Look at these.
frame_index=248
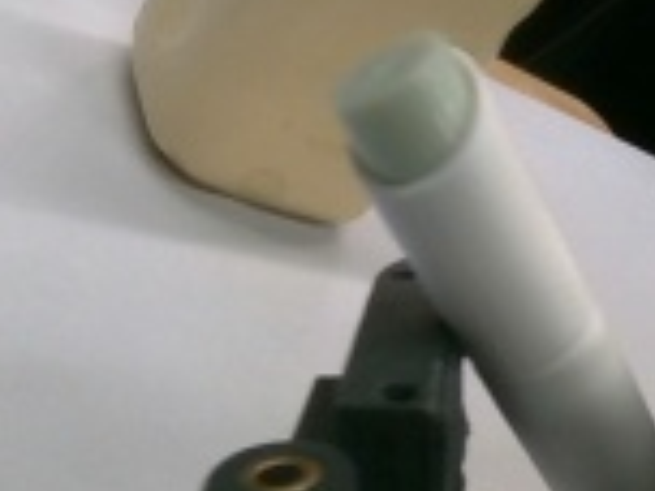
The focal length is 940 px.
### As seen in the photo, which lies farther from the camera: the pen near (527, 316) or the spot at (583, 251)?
The spot at (583, 251).

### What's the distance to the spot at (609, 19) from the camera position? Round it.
152 cm.

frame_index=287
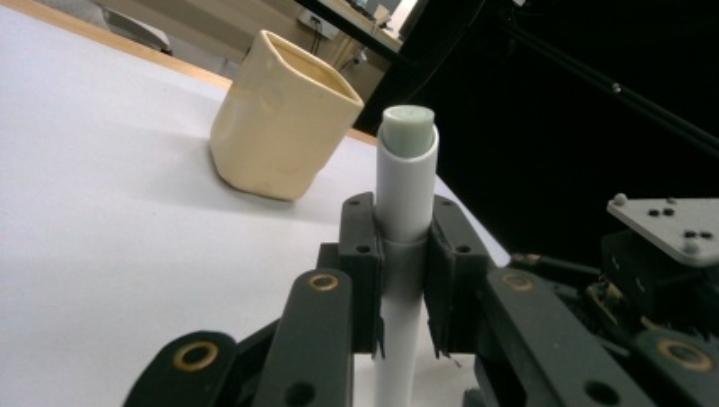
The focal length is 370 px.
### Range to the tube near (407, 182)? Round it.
9 cm.

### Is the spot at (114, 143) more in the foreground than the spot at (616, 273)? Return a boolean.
False

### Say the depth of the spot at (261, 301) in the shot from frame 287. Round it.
23 cm.

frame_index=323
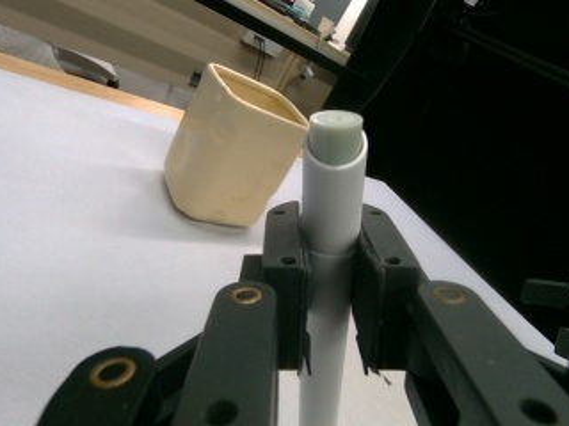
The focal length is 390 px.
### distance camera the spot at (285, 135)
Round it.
29 cm.

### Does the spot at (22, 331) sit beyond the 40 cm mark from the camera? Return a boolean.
False

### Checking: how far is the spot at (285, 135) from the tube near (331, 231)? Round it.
21 cm.

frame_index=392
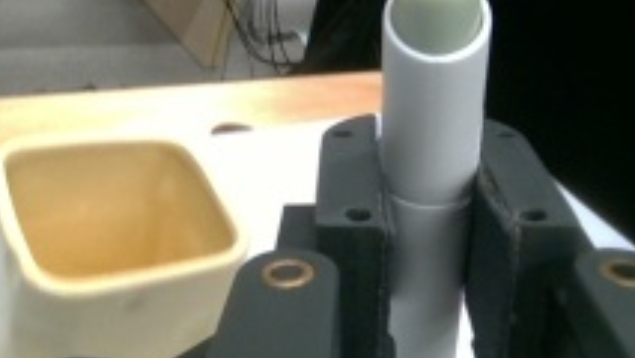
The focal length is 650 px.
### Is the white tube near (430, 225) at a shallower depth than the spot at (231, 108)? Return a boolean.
True

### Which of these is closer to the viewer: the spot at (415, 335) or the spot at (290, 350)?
The spot at (290, 350).

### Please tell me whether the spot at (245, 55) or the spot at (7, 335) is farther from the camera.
The spot at (245, 55).

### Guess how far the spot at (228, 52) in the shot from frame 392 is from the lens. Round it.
184 cm.

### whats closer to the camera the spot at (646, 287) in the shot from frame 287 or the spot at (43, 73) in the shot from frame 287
The spot at (646, 287) in the shot from frame 287.

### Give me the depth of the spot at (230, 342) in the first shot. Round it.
26 cm.

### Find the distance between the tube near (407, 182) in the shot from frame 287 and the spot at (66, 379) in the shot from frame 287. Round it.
15 cm.

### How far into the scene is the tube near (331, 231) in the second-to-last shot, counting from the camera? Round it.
9 cm.

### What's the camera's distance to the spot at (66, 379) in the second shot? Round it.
14 cm.

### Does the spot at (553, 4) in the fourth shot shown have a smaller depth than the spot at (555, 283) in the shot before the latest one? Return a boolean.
False

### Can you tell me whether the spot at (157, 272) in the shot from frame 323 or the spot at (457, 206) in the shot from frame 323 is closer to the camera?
The spot at (157, 272) in the shot from frame 323.

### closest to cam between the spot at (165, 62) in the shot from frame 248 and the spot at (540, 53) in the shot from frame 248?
The spot at (165, 62) in the shot from frame 248.

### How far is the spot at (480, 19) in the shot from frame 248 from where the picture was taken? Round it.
27 cm.

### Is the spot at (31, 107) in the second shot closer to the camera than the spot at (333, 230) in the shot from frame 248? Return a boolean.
True

